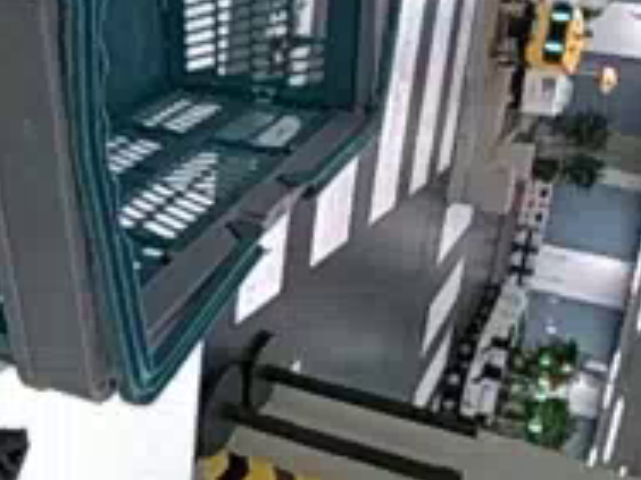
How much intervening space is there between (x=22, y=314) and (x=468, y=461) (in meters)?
2.861

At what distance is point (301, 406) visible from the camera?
3.189m

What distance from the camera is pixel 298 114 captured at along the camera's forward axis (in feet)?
1.599

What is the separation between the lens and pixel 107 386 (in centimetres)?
25.1

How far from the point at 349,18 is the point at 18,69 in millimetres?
292

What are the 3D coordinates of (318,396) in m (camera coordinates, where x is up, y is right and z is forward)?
(-0.614, -0.009, 2.934)

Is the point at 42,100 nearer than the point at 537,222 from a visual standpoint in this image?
Yes

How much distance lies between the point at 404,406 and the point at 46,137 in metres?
2.746

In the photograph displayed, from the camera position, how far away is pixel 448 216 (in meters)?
6.890

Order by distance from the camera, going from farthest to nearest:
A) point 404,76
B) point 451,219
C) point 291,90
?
point 451,219, point 404,76, point 291,90

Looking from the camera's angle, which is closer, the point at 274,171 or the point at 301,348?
the point at 274,171

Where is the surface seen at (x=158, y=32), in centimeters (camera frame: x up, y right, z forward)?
(14.3, -11.1, 49.8)

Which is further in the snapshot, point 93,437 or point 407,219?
point 407,219

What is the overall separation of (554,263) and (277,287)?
1183.2 centimetres

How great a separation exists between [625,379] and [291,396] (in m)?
9.732

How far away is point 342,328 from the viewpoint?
4.143 meters

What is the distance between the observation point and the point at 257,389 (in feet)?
9.741

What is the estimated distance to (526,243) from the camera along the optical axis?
1402.1cm

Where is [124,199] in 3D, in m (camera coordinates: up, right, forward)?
(0.021, -0.099, 0.369)

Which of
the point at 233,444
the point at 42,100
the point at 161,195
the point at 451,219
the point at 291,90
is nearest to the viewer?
the point at 42,100

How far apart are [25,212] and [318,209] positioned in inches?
120.94

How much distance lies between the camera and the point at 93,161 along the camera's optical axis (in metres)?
0.210

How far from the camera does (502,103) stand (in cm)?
797.9
